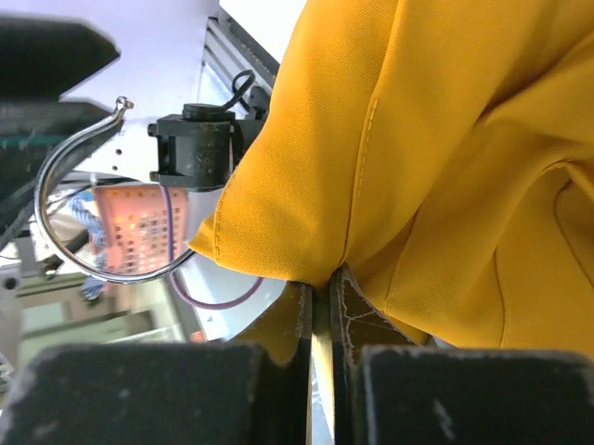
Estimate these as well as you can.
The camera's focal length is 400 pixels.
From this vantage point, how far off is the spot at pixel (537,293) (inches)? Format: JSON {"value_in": 7}
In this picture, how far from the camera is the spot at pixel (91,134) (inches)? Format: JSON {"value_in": 5}
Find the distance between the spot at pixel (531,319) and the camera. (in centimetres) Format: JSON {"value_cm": 16}
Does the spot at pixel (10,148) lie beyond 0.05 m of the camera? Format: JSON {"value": true}
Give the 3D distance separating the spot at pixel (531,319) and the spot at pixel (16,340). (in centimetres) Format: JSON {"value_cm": 84}
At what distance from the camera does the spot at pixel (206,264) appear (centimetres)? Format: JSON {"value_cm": 83}
